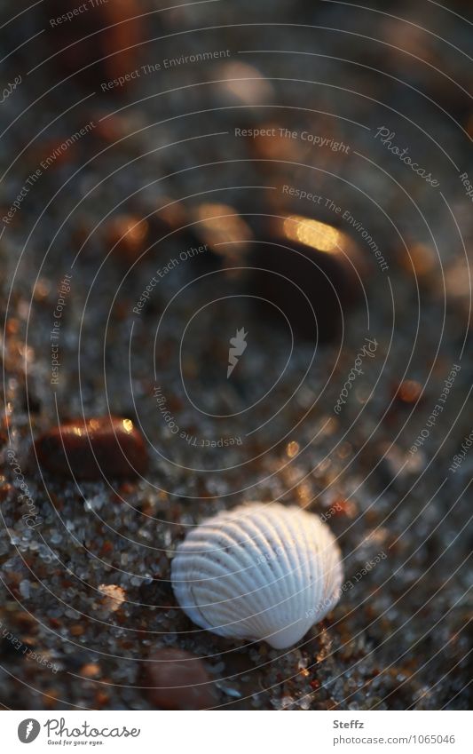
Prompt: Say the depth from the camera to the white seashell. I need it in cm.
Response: 14 cm

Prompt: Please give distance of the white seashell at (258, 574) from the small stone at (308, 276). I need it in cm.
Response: 4 cm

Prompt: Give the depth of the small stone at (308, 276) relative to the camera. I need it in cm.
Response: 16 cm

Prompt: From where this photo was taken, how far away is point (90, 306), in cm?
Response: 16 cm

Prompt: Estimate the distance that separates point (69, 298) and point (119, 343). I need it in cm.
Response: 1 cm

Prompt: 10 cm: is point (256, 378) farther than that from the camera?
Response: Yes

